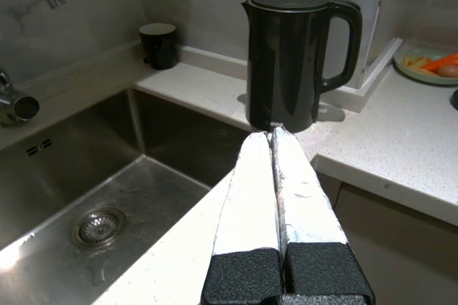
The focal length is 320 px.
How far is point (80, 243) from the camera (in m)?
0.64
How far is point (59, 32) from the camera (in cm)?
66.7
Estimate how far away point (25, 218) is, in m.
0.62
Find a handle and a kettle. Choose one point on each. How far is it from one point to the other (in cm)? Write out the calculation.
Handle: at (343, 9), depth ~ 49.1 cm
Kettle: at (291, 13), depth ~ 47.0 cm
Difference in the image plane ~ 8.7 cm
Depth difference = 49.1 - 47.0 = 2.1 cm
Total distance = sqrt(difference in the image plane**2 + depth difference**2) = sqrt(8.7**2 + 2.1**2) = 8.9 cm
